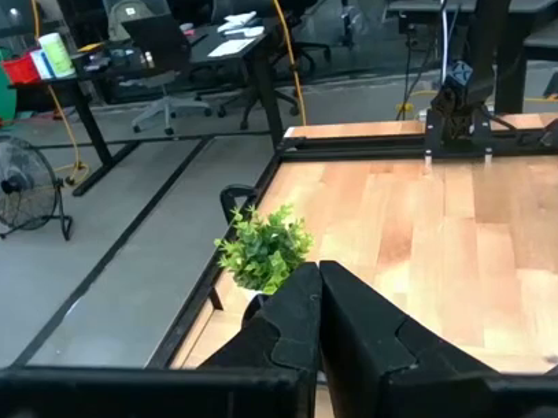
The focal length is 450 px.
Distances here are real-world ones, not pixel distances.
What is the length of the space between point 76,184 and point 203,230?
111.2 cm

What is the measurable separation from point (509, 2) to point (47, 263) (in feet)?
6.724

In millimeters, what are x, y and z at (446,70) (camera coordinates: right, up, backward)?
(295, 245, -780)

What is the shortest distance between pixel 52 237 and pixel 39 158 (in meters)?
0.416

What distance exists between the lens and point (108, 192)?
2.502 meters

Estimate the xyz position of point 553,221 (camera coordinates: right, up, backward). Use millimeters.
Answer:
(395, -18, -637)

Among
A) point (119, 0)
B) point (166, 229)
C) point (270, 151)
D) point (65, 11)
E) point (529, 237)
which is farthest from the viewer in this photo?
point (65, 11)

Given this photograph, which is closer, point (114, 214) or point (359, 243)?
point (359, 243)

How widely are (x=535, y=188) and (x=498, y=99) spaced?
1.892ft

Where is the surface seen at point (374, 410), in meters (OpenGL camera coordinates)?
(0.014, -0.029, -0.064)

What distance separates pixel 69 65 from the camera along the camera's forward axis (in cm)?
219.3

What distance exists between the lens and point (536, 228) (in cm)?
63.2

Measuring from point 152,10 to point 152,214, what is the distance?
155.7 centimetres

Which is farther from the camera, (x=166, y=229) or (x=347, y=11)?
(x=347, y=11)

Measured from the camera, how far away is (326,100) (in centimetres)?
304.9

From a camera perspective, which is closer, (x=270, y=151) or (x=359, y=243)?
(x=359, y=243)

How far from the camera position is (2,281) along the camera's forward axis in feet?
6.471

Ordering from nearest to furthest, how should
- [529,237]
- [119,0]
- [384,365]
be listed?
[384,365] → [529,237] → [119,0]

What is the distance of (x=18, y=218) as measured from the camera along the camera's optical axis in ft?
7.427

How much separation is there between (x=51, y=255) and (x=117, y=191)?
1.779ft

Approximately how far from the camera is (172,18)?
2088 mm

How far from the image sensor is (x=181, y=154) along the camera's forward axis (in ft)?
9.004

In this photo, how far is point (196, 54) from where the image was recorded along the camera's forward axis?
206.1 cm
